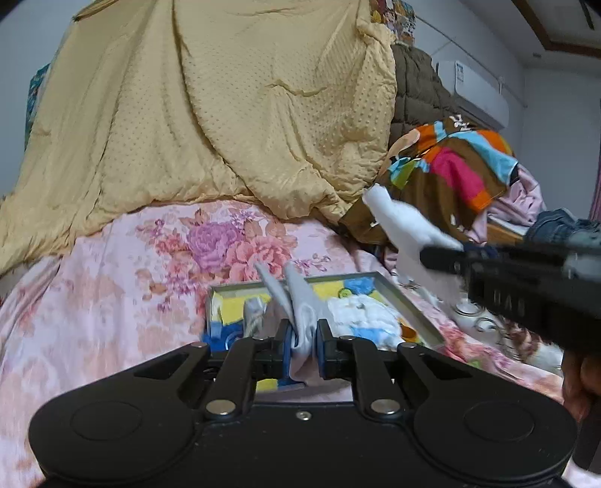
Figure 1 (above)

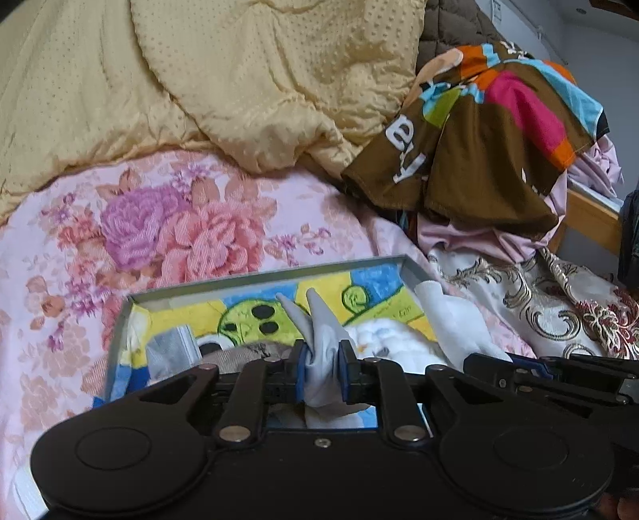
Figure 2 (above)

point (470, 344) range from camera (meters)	0.180
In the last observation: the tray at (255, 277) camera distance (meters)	0.342
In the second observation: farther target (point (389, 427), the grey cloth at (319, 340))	grey cloth at (319, 340)
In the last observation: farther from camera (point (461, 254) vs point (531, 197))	point (461, 254)
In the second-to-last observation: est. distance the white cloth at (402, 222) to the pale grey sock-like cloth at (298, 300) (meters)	0.103
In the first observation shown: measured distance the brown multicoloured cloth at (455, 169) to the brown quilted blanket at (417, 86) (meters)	0.355
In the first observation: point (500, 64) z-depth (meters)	1.529
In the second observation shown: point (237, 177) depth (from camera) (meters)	0.420
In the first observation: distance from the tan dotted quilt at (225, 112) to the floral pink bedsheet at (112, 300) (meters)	0.632
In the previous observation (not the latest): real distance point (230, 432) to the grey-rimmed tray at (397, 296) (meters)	0.528
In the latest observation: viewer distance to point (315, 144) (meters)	0.435
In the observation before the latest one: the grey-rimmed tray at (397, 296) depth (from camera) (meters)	0.537
